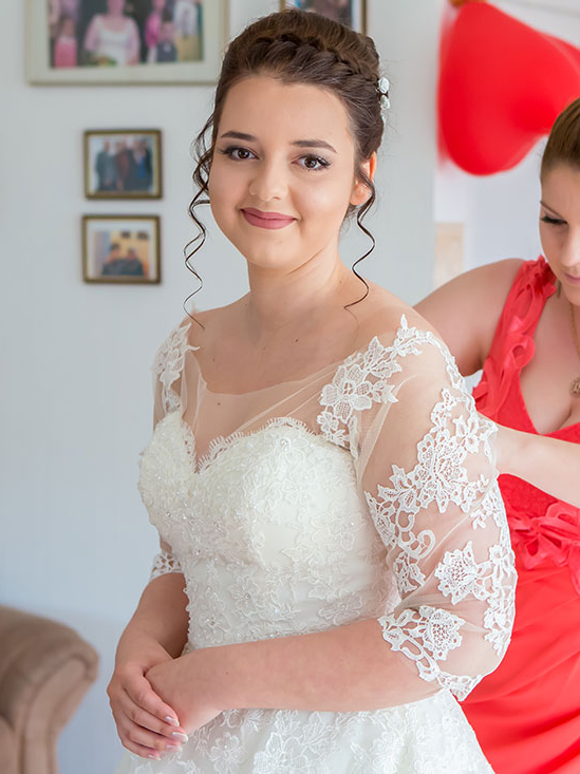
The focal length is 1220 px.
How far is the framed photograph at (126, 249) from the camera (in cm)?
315.0
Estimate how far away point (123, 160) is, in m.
3.12
